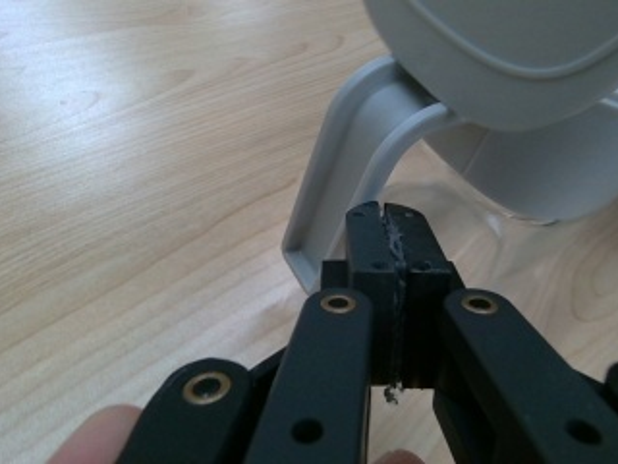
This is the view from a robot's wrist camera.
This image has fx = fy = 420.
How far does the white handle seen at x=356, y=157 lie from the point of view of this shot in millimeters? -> Roughly 117 millimetres
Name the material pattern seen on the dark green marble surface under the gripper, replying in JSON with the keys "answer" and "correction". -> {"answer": "wood grain", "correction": "The surface is not dark green marble; it is light brown with a wood-grain look."}
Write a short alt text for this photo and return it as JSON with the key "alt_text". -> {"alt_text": "A black gripper with its jaws closed in front of a grey plastic object with a handle, on a light wood-grain surface"}
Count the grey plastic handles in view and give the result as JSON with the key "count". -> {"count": 1}
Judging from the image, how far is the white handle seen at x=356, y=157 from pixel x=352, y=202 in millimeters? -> Roughly 13 millimetres
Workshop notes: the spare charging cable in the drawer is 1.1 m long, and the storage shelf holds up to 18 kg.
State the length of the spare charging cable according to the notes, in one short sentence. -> The spare charging cable is 1.1 m long.
